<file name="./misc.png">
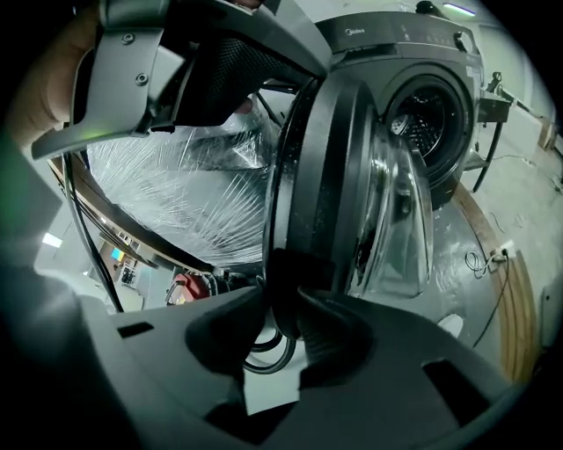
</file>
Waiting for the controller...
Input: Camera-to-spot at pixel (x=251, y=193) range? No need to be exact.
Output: Depth: 337 millimeters.
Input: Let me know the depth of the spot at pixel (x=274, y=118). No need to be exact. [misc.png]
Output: Around 795 millimeters.
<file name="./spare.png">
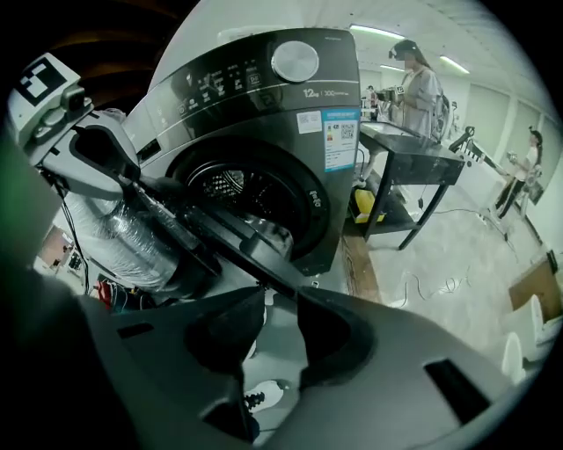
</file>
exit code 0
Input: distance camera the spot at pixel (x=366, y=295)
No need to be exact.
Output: I'd say 551 millimeters.
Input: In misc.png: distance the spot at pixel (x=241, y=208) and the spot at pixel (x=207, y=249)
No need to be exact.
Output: Best guess: 292 millimeters.
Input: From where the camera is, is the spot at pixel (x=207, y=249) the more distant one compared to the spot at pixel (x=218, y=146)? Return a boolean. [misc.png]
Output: True
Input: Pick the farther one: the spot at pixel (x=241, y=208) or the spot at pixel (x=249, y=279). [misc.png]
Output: The spot at pixel (x=249, y=279) sits farther back.
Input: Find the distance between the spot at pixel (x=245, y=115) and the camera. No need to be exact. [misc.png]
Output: Somewhere near 263 millimeters.
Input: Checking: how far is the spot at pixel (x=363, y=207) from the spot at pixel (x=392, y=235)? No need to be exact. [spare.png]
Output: It comes to 595 millimeters.
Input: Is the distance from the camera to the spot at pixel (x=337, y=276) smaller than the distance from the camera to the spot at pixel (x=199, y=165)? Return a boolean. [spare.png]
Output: False
